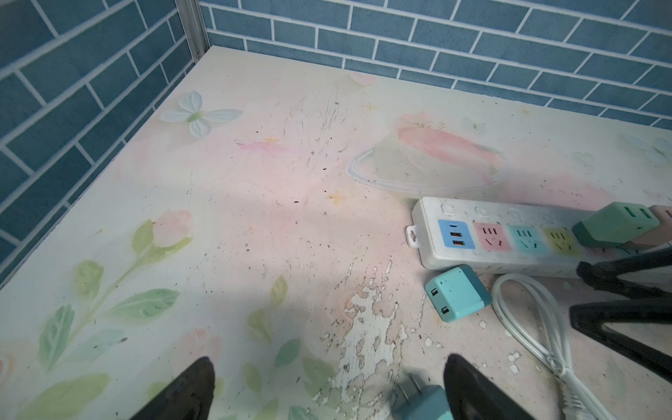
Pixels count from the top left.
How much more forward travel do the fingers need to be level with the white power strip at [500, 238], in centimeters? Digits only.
16.3
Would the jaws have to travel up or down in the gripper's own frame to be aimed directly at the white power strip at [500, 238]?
down
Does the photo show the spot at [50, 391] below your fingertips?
yes
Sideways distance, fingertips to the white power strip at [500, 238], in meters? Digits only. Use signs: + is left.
-0.191
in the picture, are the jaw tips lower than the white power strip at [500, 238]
yes
